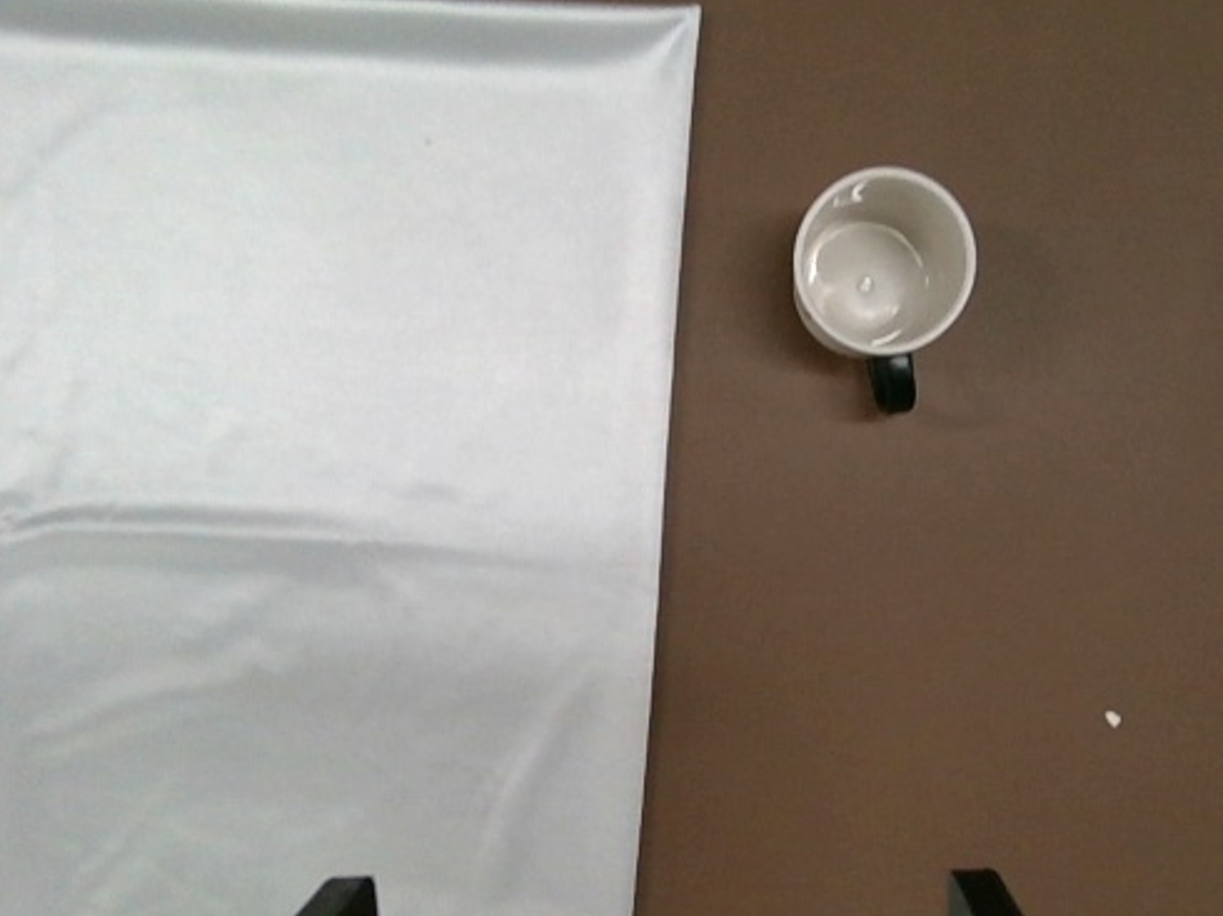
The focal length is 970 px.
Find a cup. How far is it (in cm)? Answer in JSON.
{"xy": [887, 258], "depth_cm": 58.2}
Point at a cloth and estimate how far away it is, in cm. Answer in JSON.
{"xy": [305, 270], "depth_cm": 59.1}
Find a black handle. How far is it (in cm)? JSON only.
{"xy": [892, 380], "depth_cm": 54.2}
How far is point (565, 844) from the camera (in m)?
0.623
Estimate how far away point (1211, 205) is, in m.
0.576
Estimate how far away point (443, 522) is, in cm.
60.5
